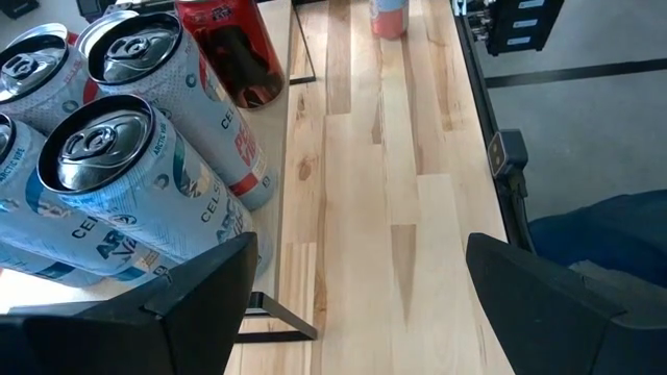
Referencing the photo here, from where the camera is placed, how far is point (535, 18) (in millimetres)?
686

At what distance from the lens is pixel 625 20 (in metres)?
1.595

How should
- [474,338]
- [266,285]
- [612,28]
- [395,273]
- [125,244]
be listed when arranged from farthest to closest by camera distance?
[612,28] → [395,273] → [474,338] → [266,285] → [125,244]

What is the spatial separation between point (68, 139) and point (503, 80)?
1720mm

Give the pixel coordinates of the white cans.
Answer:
(125, 198)

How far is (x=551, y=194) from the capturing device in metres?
1.247

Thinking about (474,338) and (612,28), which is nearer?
(474,338)

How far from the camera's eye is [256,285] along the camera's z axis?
25.8 cm

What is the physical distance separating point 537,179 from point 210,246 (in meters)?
1.378

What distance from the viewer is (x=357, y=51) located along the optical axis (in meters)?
0.590

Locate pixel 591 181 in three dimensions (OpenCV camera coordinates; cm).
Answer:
(95.7, -3.2, 124.8)

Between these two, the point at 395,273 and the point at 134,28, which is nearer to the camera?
the point at 134,28

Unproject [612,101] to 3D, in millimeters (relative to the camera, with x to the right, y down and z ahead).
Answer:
(1161, -373, 1398)

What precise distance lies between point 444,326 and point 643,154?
141.5 centimetres

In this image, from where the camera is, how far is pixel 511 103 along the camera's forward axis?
147.1cm

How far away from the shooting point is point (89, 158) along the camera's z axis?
0.142 meters

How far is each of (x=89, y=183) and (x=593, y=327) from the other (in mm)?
168

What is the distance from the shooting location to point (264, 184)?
0.931ft
